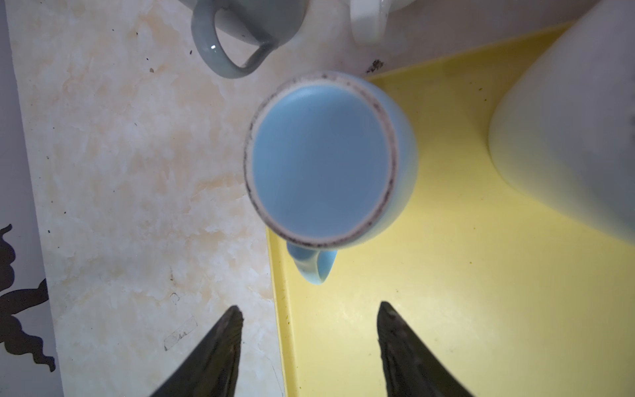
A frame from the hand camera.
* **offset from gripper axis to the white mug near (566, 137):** right 8 cm, up 7 cm
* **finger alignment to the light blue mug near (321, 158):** right 1 cm, up 6 cm
